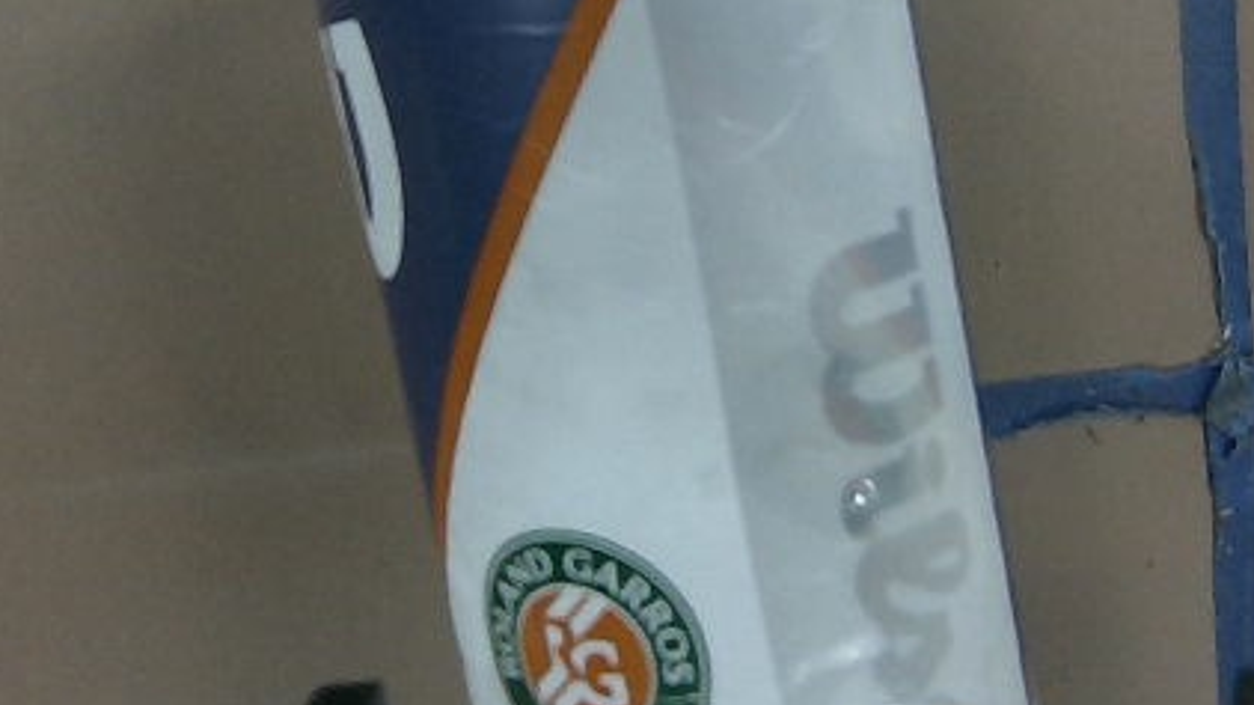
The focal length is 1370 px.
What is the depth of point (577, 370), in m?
0.146
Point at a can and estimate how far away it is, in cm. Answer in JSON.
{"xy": [622, 55], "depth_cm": 14.2}
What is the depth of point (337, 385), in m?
0.213
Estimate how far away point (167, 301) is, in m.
0.209
